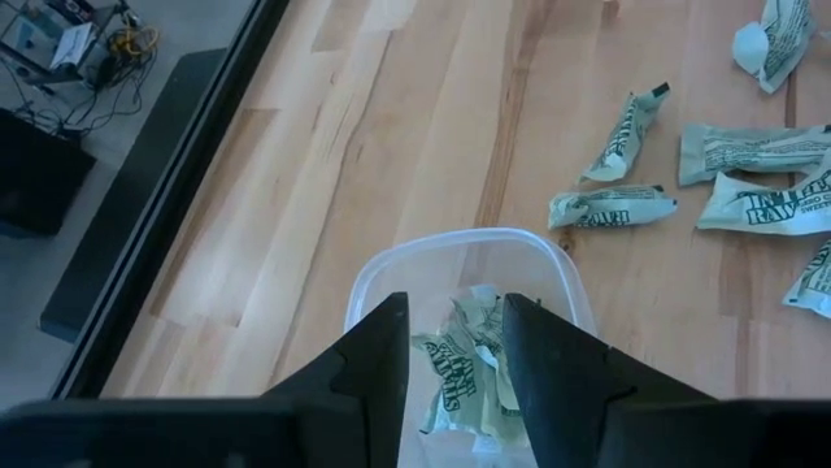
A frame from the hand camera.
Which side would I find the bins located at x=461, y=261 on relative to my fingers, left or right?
right
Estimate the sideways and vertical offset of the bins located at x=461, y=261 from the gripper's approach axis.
right: 11 millimetres, down: 30 millimetres
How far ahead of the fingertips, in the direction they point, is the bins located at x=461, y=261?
about 103 millimetres
